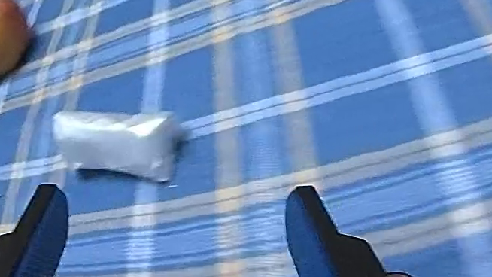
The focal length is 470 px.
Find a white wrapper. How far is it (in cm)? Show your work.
Pixel: (92, 141)
Endpoints: (116, 171), (117, 114)
Size in the image = sqrt((117 - 116)^2 + (171 - 114)^2) = 57 px
Real size ≈ 3.1 cm
Distance from the camera = focal length * real size / size in the image = 470 * 3.1 / 57 = 25.6 cm
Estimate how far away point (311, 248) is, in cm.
9.5
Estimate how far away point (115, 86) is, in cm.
30.9
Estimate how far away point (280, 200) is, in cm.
20.3
